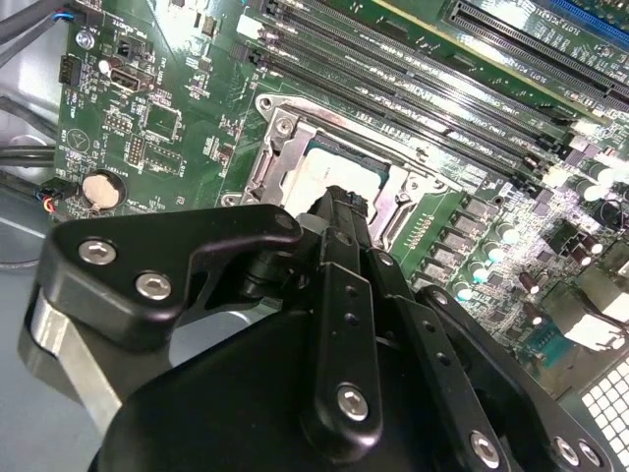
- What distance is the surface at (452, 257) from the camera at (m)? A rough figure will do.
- 0.21 metres
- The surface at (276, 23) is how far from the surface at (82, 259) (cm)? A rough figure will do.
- 14 centimetres
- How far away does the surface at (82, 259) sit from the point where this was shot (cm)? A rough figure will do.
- 7 centimetres
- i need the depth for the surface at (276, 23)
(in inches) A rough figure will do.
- 6 inches
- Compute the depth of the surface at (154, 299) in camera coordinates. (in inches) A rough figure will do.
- 3 inches
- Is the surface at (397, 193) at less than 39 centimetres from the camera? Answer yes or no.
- yes
